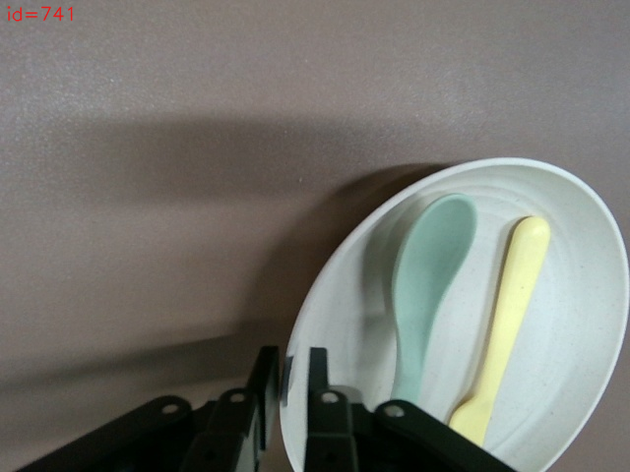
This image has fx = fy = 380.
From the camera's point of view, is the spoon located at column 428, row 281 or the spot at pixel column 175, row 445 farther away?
the spoon located at column 428, row 281
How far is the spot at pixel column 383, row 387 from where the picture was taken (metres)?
0.20 metres
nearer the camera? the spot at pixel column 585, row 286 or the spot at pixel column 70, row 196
the spot at pixel column 70, row 196
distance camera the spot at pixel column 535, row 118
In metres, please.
0.20 metres
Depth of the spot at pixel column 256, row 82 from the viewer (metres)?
0.15 metres
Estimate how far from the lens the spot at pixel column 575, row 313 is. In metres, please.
0.23 metres
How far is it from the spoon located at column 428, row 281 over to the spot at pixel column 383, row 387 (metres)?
0.07 metres
